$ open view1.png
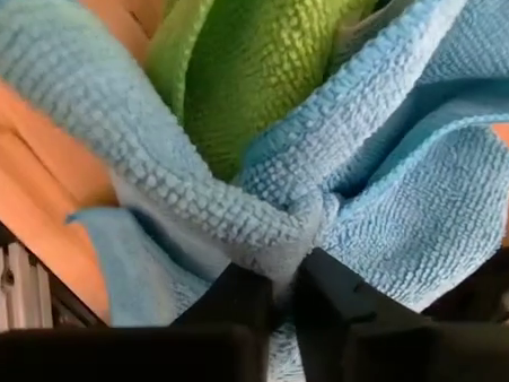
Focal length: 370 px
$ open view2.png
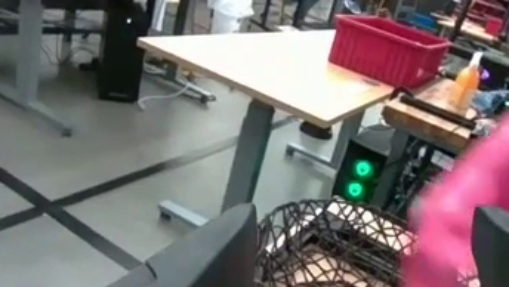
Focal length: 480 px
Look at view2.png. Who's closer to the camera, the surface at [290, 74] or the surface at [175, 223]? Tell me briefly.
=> I'd say the surface at [290, 74].
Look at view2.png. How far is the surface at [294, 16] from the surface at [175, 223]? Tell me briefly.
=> I get 358.3 cm.
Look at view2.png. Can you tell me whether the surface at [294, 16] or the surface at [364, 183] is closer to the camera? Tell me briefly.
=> The surface at [364, 183], it seems.
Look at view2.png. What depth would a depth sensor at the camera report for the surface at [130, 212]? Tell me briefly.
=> The depth is 226.0 cm.
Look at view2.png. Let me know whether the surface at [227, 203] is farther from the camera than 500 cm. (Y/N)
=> N
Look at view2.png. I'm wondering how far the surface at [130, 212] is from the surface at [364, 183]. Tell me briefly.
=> Best guess: 108.0 cm.
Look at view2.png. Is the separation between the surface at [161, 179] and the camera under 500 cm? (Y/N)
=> Y
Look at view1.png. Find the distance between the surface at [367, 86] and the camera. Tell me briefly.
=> 8.7 cm or so.
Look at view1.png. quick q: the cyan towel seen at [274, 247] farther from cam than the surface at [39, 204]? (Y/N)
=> N
